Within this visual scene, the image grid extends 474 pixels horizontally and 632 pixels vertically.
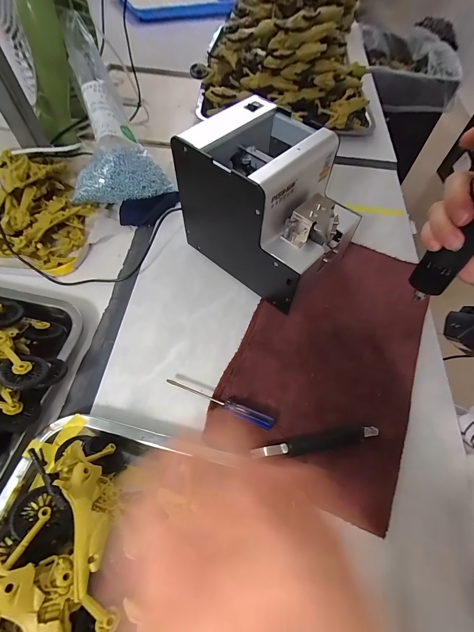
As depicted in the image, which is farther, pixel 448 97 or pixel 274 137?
pixel 448 97

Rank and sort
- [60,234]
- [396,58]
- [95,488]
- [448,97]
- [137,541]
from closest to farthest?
[137,541], [95,488], [60,234], [448,97], [396,58]

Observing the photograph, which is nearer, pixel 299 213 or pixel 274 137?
pixel 299 213

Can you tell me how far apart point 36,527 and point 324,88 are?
29.67 inches

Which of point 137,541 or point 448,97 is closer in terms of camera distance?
point 137,541

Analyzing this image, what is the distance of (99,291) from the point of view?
0.369 meters

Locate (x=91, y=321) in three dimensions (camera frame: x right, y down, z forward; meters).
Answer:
(-0.183, 0.012, 0.352)

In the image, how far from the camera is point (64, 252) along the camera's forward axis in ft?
1.240

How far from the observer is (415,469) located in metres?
0.287

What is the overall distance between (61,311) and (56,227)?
0.445 feet

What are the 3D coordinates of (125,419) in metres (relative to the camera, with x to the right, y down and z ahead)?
(-0.119, 0.113, 0.285)

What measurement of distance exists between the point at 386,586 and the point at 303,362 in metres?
0.218

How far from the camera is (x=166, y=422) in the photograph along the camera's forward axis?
11.21 inches

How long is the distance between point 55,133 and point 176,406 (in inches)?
19.82

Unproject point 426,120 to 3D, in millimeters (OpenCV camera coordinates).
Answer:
(727, -735, 1159)

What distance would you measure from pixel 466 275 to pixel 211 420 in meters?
0.283

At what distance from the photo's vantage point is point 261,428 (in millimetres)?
271

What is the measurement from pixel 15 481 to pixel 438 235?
0.427m

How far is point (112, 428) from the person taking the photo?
0.263m

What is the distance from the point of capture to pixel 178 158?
31.0 cm

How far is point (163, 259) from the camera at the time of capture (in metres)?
0.411

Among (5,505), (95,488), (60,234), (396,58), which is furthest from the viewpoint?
(396,58)

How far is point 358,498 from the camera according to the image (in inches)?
9.61
